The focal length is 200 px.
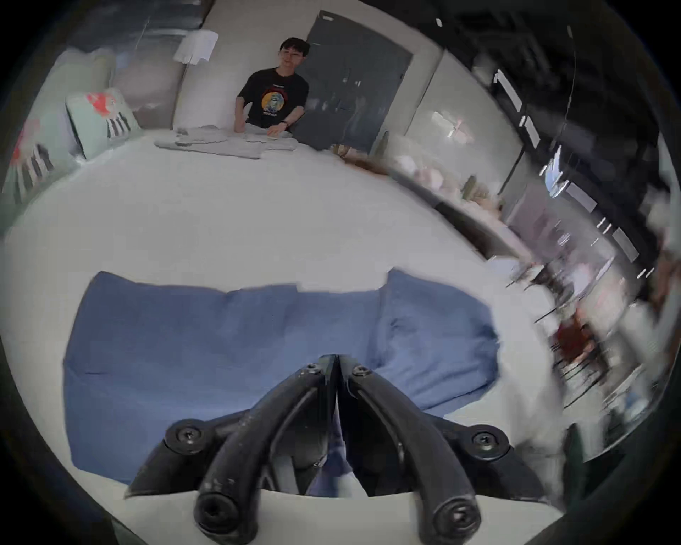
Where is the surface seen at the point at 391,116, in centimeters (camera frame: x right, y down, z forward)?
(74.9, -231.4, 236.7)

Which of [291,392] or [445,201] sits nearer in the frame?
[291,392]

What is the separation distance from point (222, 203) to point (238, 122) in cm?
106.3

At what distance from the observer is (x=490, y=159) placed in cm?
327.2

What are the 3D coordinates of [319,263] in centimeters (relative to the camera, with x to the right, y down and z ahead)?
(-2.8, -1.1, 25.4)

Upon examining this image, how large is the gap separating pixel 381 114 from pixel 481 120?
228.2cm

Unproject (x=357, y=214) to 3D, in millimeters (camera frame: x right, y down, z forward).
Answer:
(36, -127, 430)

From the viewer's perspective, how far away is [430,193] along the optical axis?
1.87 meters

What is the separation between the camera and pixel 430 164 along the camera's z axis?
9.375 feet

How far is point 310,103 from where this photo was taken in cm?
198.8

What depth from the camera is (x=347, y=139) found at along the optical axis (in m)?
2.50

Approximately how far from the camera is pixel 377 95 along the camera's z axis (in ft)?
6.85

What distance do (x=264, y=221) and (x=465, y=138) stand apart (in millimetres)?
4340

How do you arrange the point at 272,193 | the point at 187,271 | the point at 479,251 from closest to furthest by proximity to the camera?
the point at 187,271
the point at 272,193
the point at 479,251

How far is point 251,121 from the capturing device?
1074 millimetres

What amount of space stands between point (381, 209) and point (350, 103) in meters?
2.64

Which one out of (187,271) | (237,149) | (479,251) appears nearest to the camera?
(187,271)

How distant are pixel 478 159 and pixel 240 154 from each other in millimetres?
4681

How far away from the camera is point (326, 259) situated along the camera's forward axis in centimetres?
26.5

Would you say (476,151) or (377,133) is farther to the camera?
(476,151)

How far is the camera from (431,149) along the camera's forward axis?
289.9 cm

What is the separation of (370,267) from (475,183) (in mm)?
4776

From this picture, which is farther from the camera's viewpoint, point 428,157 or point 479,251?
point 428,157
